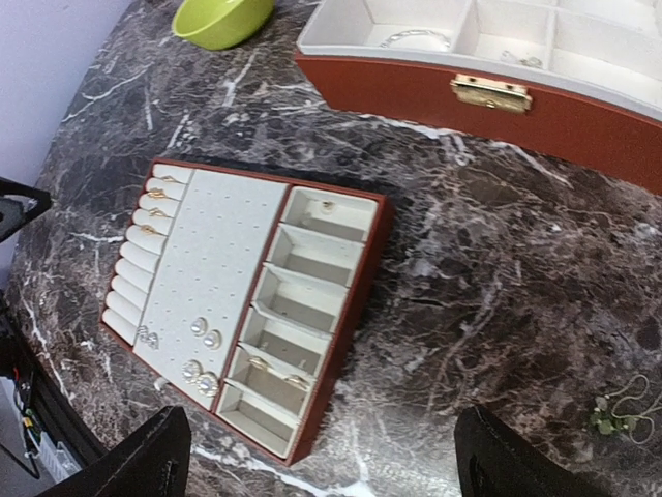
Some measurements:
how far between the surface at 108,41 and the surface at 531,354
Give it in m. 0.790
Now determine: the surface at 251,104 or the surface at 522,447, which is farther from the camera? surface at 251,104
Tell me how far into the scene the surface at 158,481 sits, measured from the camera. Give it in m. 0.077
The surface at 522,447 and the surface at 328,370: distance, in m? 0.121
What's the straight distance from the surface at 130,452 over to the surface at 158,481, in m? 0.021
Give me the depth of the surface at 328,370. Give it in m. 0.177
